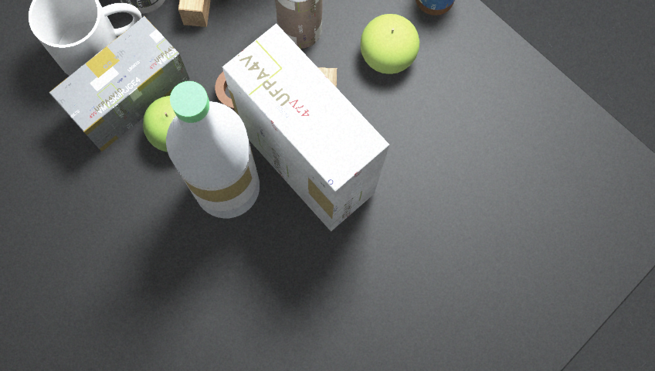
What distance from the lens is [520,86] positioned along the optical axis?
3.276ft

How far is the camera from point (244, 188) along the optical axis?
2.844 ft

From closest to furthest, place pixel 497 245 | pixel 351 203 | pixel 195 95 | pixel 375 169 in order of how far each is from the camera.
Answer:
pixel 195 95
pixel 375 169
pixel 351 203
pixel 497 245

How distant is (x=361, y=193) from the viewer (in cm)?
88.6

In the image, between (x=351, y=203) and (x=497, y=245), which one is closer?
(x=351, y=203)

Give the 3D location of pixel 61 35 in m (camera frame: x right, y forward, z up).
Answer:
(-0.318, 0.997, 0.179)

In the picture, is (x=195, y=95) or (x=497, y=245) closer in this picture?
(x=195, y=95)

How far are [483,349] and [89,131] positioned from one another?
1.622 feet

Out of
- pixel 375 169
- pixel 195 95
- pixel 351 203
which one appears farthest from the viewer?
pixel 351 203

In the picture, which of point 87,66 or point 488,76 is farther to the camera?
point 488,76

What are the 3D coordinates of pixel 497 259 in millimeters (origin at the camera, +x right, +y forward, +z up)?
(193, 949, -84)

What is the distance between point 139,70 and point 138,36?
0.04 m

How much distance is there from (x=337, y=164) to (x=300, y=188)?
15.4 cm

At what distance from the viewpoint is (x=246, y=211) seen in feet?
3.14

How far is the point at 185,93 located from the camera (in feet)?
2.21

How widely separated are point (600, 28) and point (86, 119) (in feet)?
4.63

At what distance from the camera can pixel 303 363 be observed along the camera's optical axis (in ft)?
3.01

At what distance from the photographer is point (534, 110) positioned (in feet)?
3.25

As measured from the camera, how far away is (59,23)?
38.46 inches

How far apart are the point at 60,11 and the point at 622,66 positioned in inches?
54.43

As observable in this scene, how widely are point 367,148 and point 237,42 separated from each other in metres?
0.31

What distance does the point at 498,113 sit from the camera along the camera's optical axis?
0.99 m

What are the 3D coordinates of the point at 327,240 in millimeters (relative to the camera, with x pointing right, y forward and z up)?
(0, 951, -63)
